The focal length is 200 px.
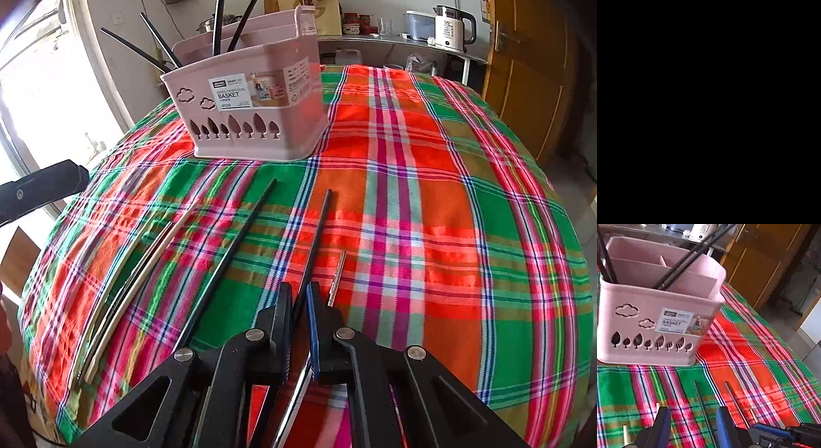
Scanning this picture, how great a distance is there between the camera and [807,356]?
1.049 m

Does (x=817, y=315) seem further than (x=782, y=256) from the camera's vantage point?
Yes

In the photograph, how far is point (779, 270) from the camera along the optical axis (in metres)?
1.791

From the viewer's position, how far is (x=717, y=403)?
25.2cm

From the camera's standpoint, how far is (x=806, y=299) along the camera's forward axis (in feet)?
12.191

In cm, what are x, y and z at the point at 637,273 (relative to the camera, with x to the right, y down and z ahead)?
(-8.3, -7.7, 21.6)

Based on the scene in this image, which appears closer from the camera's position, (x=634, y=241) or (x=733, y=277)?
(x=634, y=241)

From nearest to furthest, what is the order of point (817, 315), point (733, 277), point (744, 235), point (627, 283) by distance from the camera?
point (627, 283) < point (744, 235) < point (733, 277) < point (817, 315)

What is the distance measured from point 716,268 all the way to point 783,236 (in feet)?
5.185

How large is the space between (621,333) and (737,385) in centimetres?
18.5

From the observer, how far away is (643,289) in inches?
7.36

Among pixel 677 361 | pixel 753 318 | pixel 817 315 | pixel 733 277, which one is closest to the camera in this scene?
pixel 677 361

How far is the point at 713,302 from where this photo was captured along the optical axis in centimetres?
22.7

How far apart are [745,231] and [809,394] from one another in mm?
1263

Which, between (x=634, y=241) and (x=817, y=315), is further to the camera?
(x=817, y=315)

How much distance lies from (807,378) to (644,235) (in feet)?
4.874

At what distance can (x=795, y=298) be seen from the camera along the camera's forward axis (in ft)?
12.135

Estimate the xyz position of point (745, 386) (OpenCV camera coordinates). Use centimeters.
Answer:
(5.8, 7.8, 29.9)

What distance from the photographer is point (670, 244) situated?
4.219 feet

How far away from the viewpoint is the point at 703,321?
9.61 inches

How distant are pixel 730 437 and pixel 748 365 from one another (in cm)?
26.6

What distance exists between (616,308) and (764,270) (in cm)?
170.7

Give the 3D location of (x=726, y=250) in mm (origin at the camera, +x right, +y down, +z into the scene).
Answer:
(129, -630, 1330)
